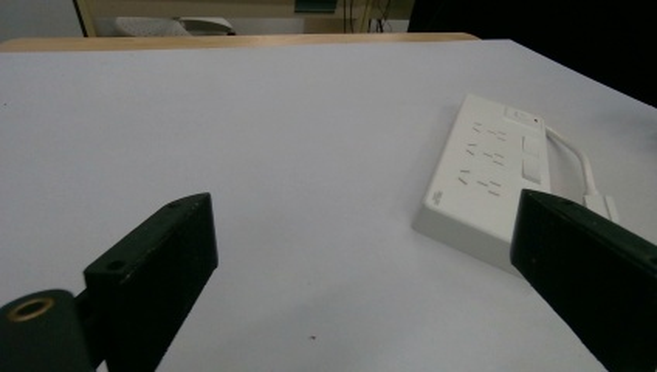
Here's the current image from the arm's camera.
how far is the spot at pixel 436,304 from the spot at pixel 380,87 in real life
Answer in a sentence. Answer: The distance is about 27.9 cm.
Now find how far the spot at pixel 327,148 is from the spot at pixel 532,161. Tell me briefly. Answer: About 17.4 cm apart.
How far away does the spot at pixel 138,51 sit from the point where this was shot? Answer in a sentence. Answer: The depth is 37.4 cm.
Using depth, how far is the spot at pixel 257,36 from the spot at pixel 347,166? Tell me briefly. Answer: Just about 35.0 cm.
